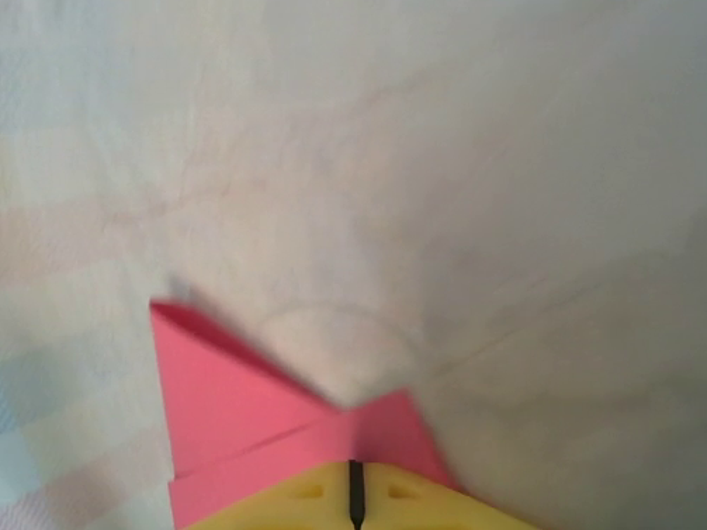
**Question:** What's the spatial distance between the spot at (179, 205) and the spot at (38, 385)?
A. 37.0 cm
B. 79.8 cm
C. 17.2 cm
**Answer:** C

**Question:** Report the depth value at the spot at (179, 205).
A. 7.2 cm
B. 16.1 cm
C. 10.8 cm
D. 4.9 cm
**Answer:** C

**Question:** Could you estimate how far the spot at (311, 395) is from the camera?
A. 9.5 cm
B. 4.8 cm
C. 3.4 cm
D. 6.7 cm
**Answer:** A

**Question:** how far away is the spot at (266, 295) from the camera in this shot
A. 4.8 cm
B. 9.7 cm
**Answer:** B

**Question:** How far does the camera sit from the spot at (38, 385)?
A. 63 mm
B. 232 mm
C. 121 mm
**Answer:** B

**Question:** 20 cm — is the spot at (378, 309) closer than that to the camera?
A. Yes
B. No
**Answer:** A

